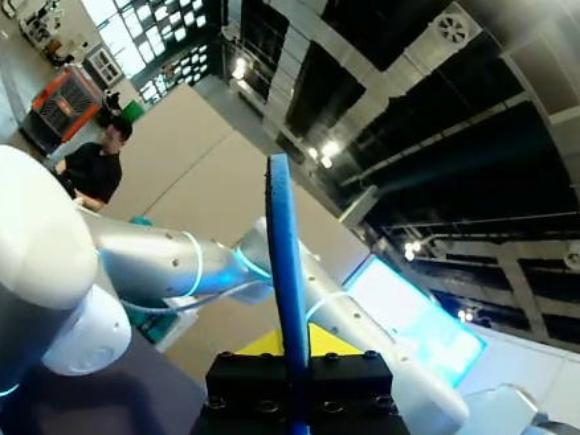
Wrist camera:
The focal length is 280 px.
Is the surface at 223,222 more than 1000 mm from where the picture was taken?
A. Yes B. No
A
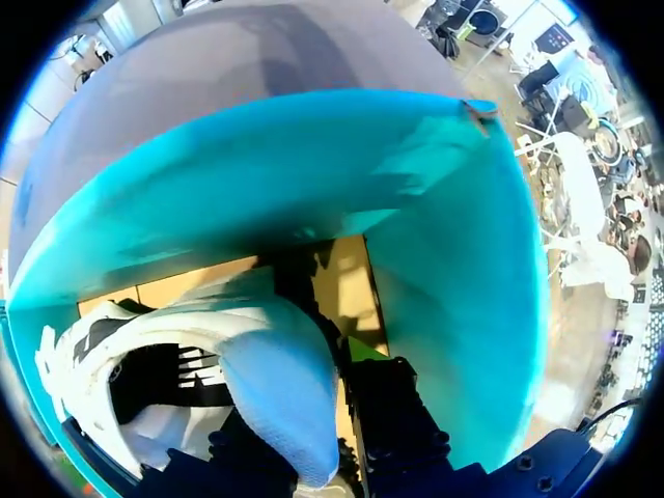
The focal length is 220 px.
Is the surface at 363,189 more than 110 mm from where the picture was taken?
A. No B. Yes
A
